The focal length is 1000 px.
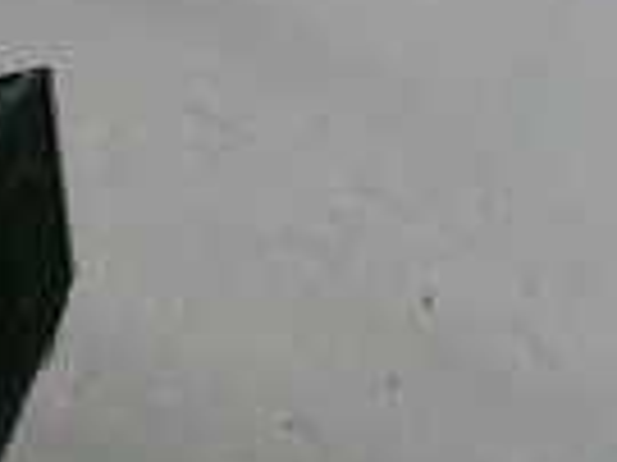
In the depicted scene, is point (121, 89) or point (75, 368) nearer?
point (75, 368)

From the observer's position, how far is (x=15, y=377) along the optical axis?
0.095m

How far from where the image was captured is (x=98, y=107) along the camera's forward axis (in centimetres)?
21.2

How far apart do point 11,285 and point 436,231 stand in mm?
123

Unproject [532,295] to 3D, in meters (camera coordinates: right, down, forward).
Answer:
(0.044, 0.012, 0.197)

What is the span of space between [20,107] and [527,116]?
0.153 meters

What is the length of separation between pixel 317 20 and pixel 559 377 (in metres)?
0.103

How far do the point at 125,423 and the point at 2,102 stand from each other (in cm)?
8.9

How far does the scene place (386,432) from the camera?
0.576ft

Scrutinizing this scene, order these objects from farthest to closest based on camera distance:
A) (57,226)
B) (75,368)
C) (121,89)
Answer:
(121,89), (75,368), (57,226)

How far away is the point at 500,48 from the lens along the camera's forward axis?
24.0 centimetres

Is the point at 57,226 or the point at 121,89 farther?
the point at 121,89

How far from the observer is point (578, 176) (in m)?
0.218

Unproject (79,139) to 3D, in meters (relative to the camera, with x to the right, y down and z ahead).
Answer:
(-0.047, -0.019, 0.206)

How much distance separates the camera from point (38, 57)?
0.219m

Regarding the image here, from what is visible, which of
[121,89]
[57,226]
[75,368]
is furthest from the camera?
[121,89]

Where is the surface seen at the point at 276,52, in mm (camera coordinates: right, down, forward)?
(-7, -41, 229)

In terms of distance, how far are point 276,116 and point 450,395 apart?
0.239 ft

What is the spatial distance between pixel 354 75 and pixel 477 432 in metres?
0.089

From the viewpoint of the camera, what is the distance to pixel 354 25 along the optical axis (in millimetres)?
238

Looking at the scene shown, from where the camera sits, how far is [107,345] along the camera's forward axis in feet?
0.586

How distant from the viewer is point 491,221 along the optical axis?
0.207 meters
